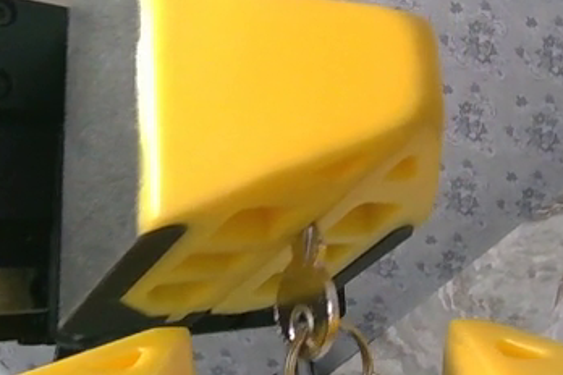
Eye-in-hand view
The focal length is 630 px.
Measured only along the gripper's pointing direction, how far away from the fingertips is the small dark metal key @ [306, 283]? Looks like 0.012 m.
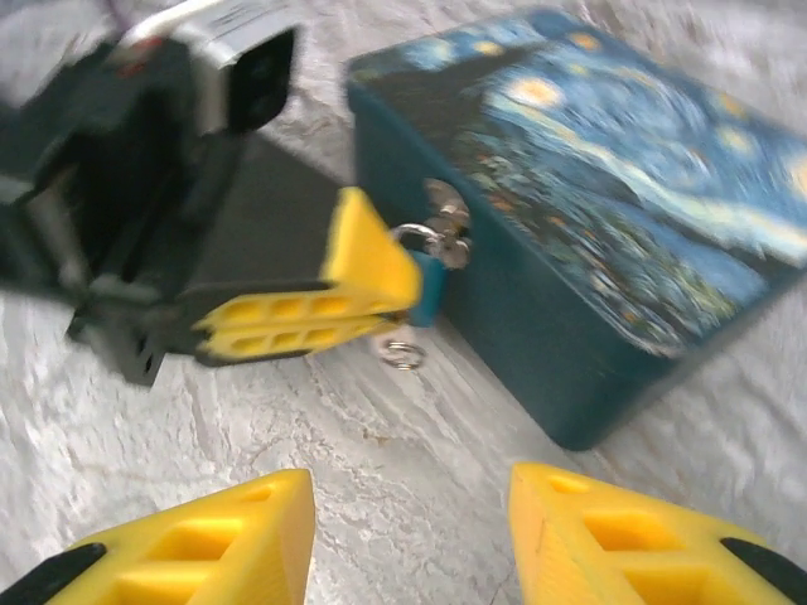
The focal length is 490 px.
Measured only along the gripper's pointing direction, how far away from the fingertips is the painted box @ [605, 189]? Looks like 0.102 m.
